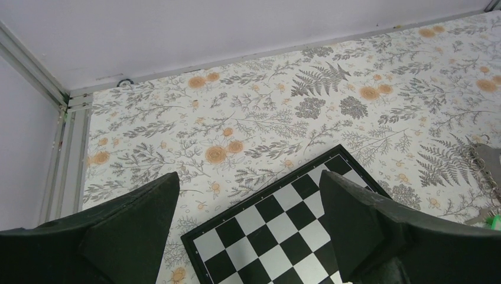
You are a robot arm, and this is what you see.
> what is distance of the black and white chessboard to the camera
15.0 inches.
